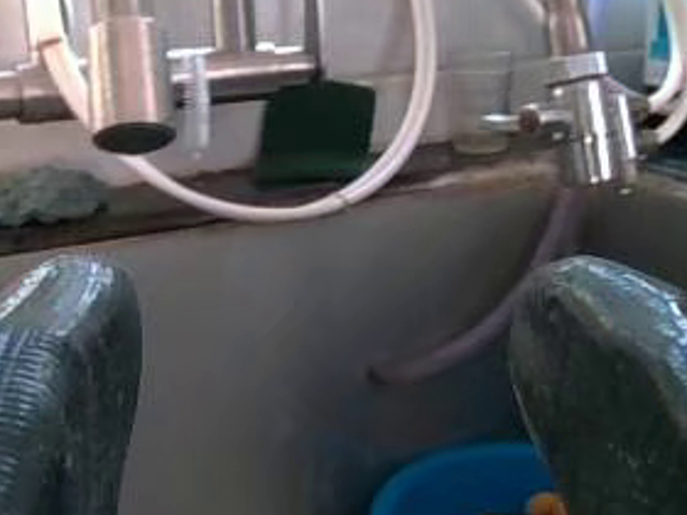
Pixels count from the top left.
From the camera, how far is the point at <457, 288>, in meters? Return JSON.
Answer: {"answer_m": 0.577}
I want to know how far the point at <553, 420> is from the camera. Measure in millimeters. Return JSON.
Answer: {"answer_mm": 97}
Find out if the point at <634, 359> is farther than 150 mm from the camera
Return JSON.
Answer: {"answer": false}
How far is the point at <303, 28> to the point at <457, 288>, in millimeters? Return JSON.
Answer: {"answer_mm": 171}
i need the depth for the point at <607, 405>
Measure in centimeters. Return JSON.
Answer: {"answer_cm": 8.3}
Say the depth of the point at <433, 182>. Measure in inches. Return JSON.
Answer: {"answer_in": 22.0}
